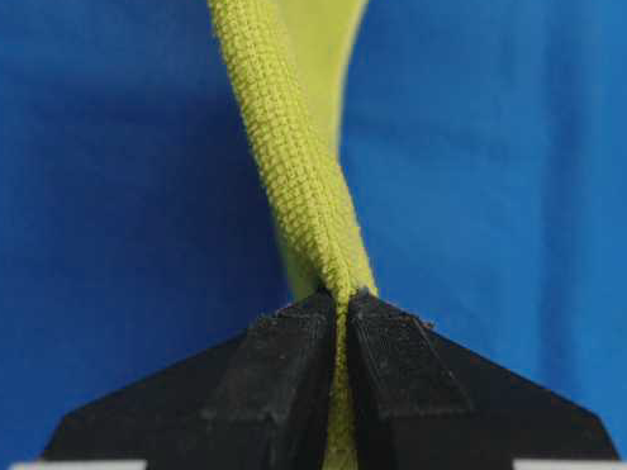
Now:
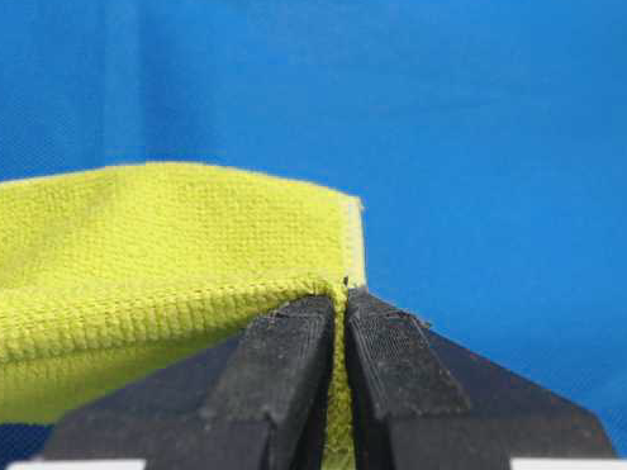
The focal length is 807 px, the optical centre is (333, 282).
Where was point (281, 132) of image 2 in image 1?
out of view
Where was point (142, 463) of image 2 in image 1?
on the gripper
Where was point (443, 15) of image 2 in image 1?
out of view
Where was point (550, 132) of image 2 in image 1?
out of view
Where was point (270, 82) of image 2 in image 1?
out of view
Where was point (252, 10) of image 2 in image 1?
out of view
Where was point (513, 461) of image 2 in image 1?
on the gripper
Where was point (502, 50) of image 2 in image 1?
out of view
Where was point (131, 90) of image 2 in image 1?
out of view
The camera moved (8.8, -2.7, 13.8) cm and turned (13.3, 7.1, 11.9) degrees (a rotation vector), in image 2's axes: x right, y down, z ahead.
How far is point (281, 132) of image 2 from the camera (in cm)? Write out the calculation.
In image 1: out of view, so can't triangulate
Estimated depth ≈ 25.8 cm
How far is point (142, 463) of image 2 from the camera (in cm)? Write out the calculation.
In image 1: it moves with the camera, so can't triangulate
Estimated depth ≈ 7.0 cm
